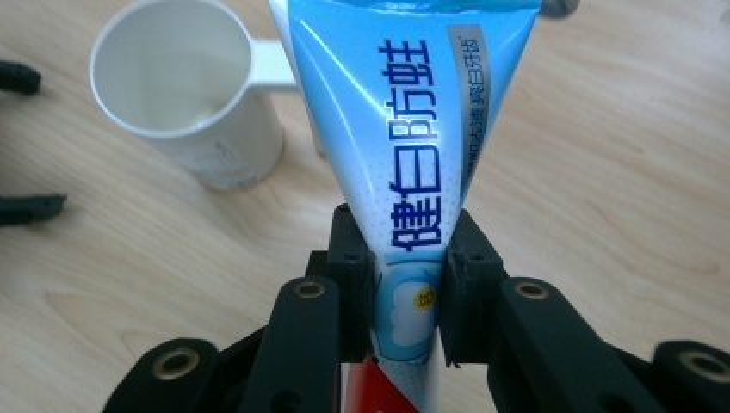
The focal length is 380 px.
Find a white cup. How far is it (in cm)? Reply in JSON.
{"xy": [186, 74], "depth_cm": 22.5}
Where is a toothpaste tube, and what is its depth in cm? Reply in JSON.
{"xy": [403, 64], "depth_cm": 7.7}
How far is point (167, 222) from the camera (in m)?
0.253
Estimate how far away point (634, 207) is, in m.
0.265
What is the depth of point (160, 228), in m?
0.252
